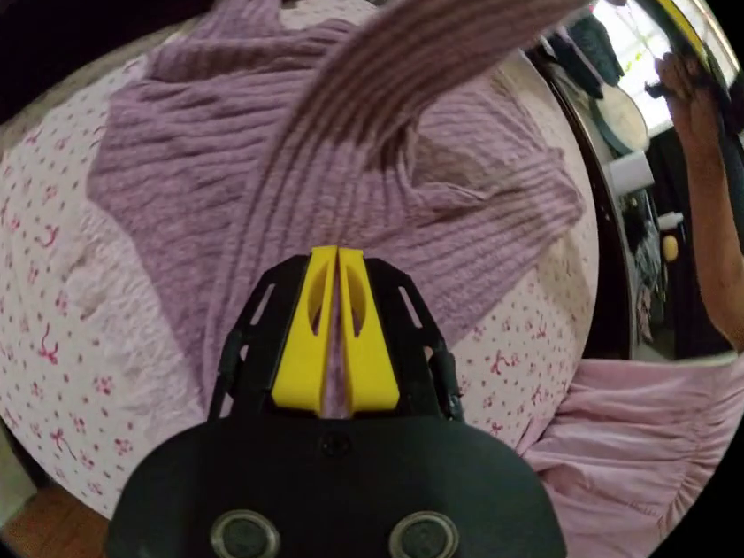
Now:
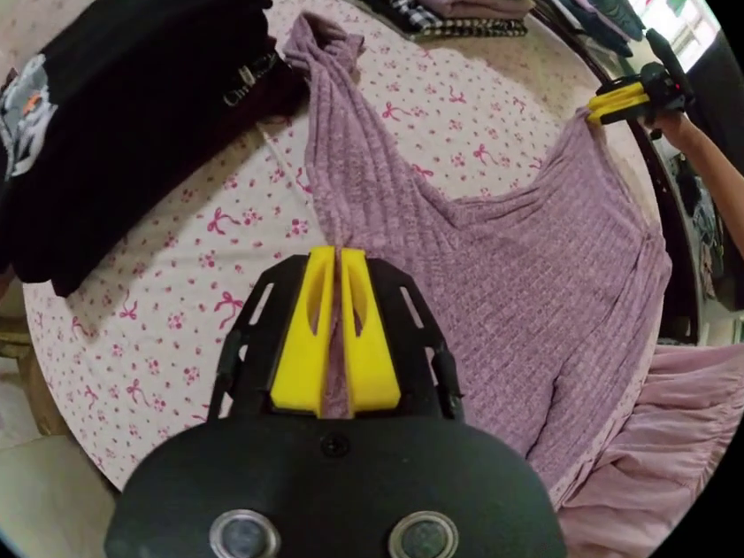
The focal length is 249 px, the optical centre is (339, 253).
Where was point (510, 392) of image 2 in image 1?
hidden
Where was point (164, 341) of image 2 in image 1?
[45, 163]
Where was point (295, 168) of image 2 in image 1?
hidden
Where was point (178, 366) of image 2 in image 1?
[44, 186]
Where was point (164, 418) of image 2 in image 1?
[13, 244]
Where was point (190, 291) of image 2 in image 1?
[85, 120]
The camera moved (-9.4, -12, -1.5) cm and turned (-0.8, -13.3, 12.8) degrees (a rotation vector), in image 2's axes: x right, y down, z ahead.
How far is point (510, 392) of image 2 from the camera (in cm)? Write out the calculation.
In image 1: hidden, so can't triangulate
Depth by eye ≈ 19.8 cm
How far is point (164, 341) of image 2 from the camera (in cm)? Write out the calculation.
In image 1: (45, 163)
Lens distortion: too large to triangulate
Depth by eye ≈ 21.2 cm
